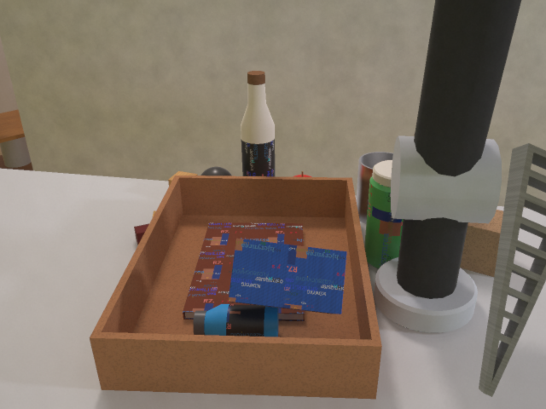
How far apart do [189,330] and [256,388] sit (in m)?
0.13

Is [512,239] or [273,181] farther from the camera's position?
[273,181]

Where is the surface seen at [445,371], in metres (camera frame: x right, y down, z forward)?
(0.197, 0.190, 0.598)

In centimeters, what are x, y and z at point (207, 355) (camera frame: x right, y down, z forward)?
(-6.8, 15.7, 54.8)

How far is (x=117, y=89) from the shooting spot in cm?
136.7

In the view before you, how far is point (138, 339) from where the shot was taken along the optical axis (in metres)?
0.54

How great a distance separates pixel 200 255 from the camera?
0.79 m

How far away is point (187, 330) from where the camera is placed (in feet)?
2.17

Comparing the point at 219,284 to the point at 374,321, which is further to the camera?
the point at 219,284

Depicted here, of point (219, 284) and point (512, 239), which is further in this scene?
point (219, 284)

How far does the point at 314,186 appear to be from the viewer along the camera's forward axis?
2.896 feet

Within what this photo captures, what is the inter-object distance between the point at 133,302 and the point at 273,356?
0.21 m

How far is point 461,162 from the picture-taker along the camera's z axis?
1.843 ft

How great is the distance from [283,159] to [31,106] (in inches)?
27.68

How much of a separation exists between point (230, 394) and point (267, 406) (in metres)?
0.04

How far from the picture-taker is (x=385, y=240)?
74.3 centimetres

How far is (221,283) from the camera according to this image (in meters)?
0.72
